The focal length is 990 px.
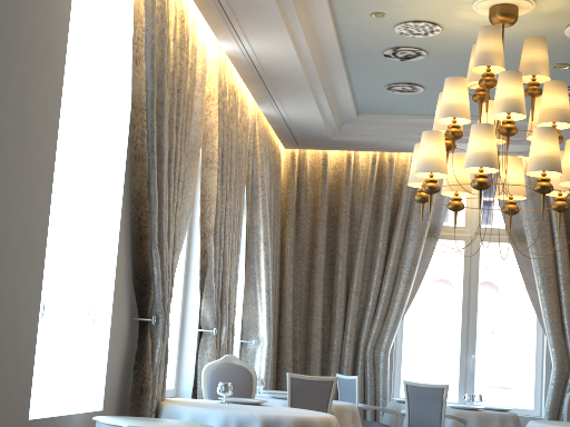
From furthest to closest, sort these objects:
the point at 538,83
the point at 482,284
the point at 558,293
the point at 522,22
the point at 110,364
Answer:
the point at 482,284 > the point at 558,293 > the point at 522,22 > the point at 538,83 > the point at 110,364

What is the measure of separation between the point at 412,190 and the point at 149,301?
648cm

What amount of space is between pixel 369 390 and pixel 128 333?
5998 mm

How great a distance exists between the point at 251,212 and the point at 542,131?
15.9 ft

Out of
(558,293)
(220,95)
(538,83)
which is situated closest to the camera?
(538,83)

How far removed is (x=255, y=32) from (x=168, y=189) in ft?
6.19

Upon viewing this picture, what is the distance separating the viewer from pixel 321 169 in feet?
44.2

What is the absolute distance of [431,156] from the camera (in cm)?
795

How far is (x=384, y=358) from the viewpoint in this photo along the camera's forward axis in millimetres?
12791

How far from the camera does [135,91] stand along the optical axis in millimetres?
7139

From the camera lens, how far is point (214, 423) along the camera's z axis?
7044 mm

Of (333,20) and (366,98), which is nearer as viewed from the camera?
(333,20)

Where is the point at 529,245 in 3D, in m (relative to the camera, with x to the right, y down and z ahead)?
(3.07, 0.40, 12.91)

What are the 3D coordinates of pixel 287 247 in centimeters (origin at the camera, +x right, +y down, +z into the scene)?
(3, 45, 1330)

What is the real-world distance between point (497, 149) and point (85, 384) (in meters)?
3.55

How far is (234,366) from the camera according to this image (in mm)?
8913

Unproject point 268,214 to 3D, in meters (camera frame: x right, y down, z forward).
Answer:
(-0.20, 0.01, 11.86)

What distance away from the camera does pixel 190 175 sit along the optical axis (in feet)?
28.2

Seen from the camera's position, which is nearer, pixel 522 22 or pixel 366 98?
pixel 522 22

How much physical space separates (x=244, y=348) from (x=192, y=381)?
2.50 metres

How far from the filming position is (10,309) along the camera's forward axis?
5208 mm

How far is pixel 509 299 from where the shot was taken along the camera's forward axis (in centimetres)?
1961

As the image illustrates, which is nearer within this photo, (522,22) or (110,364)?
(110,364)
